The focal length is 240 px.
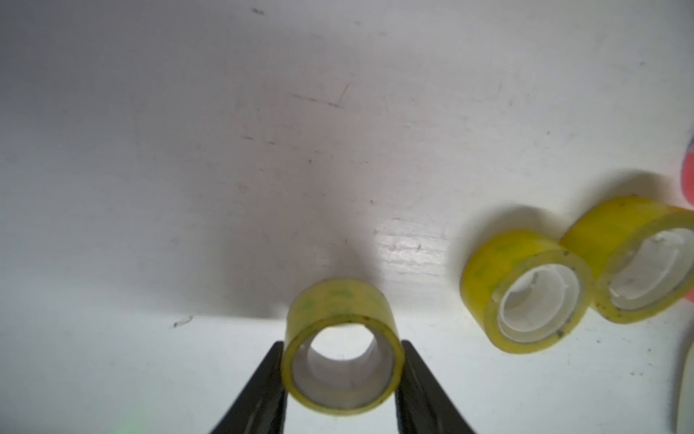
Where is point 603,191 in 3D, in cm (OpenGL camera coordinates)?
(10.6, 0.8, -9.9)

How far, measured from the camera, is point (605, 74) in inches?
3.23

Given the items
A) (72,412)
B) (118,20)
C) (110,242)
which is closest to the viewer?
(118,20)

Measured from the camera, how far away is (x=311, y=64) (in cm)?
7.5

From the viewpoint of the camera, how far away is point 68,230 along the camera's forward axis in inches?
3.43

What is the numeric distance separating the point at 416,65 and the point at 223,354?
0.136m

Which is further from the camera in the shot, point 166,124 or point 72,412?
point 72,412

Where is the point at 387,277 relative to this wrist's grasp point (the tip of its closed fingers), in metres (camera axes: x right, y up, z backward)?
(0.019, 0.024, -0.010)

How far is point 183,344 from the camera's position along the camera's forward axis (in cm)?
10.9

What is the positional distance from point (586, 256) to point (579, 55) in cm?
7.0

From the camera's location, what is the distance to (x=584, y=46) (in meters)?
0.079

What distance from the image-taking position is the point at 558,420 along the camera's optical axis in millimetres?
152

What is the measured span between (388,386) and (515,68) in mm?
106

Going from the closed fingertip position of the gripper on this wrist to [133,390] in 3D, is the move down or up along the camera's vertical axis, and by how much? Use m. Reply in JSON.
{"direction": "down", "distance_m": 0.029}

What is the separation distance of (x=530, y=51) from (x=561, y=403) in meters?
0.184

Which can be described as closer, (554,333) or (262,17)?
(262,17)

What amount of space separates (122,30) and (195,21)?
2.1 centimetres

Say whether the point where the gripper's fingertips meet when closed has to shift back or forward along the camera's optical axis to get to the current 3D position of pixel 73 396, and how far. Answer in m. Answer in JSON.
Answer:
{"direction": "forward", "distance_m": 0.019}

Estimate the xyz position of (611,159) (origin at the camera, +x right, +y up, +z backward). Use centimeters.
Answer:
(10.3, 1.9, -9.3)

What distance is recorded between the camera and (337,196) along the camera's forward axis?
0.091 m

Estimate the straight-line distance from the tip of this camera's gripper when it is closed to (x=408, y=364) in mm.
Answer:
26

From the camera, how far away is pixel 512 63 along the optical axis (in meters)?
0.079

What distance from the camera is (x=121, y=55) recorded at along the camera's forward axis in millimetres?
71

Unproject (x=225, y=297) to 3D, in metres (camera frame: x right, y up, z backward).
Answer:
(-0.050, -0.033, -0.103)

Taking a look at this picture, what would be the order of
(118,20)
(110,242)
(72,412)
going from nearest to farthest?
(118,20), (110,242), (72,412)

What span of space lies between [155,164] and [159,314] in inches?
2.39
